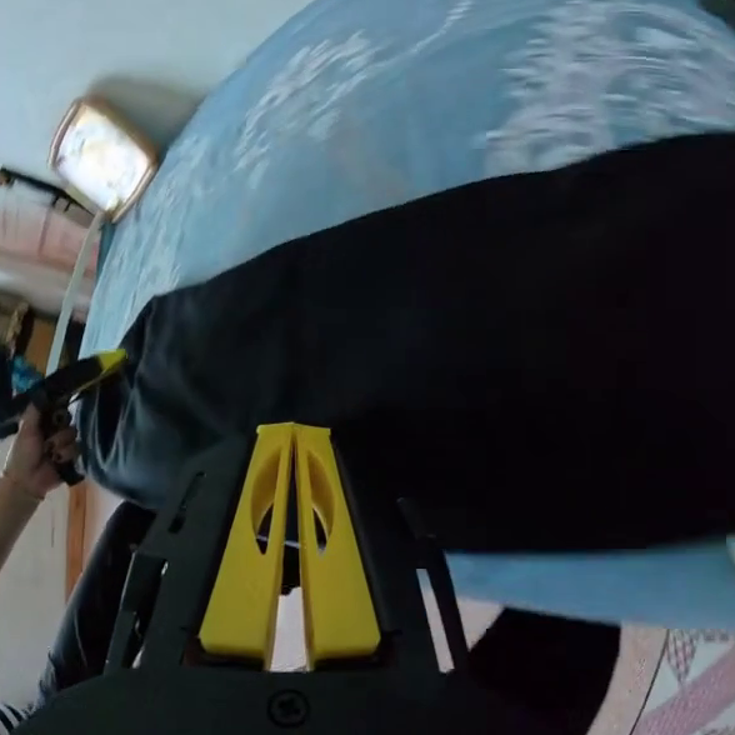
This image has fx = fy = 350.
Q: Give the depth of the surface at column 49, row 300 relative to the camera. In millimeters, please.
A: 1684 mm
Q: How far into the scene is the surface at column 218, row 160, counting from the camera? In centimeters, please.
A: 53.5 cm
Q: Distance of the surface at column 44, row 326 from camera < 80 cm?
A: no
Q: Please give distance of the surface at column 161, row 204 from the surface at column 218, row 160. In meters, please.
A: 0.267 m
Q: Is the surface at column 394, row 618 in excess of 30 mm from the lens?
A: yes
